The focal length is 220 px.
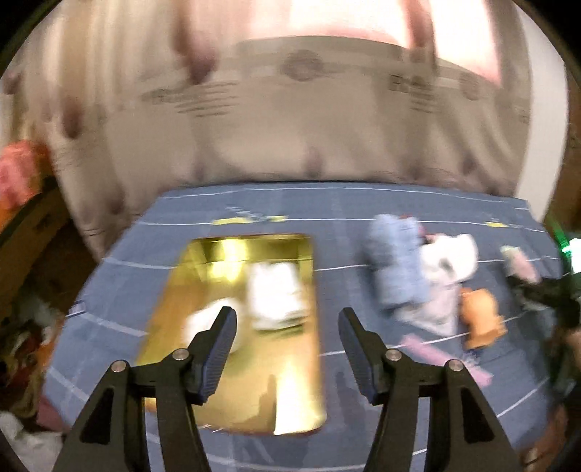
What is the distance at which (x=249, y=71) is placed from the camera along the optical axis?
344 millimetres

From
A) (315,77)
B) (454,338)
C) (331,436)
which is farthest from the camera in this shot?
(315,77)

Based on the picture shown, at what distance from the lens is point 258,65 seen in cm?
33.5

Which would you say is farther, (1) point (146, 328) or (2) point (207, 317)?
(1) point (146, 328)

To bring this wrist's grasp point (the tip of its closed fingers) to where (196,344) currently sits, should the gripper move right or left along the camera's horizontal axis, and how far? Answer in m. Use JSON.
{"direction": "left", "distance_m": 0.037}

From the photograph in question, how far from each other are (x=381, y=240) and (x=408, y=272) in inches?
1.98

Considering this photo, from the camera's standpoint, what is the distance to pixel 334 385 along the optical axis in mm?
181

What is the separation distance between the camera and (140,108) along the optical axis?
0.374 metres

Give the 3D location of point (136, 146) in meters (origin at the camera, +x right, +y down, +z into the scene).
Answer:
(-0.388, -0.267, 0.433)

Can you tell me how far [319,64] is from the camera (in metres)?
0.333

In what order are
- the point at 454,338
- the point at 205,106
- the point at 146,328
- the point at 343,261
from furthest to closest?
the point at 205,106 > the point at 343,261 > the point at 146,328 > the point at 454,338

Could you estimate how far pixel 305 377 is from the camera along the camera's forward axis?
0.192 m

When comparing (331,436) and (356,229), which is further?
(356,229)

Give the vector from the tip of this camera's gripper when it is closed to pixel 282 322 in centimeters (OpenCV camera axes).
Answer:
(-0.4, 4.1, 9.4)

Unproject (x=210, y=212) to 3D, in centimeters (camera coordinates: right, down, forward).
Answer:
(-15.6, -7.8, 43.7)

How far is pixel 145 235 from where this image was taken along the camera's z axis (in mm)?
387

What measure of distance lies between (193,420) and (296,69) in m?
0.513

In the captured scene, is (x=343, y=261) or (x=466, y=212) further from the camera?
(x=466, y=212)

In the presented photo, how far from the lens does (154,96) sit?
36.2 centimetres

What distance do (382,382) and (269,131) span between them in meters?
0.480

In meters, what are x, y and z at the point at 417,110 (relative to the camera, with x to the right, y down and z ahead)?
(0.288, -0.308, 0.358)

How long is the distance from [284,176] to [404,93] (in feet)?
1.137

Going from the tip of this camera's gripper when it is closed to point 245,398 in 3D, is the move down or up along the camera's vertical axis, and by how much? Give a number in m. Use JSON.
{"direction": "down", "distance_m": 0.107}

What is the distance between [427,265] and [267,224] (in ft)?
0.872

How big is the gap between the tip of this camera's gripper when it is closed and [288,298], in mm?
92

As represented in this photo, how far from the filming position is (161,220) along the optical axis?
1.406 feet

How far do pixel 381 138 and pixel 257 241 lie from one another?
1.227 feet
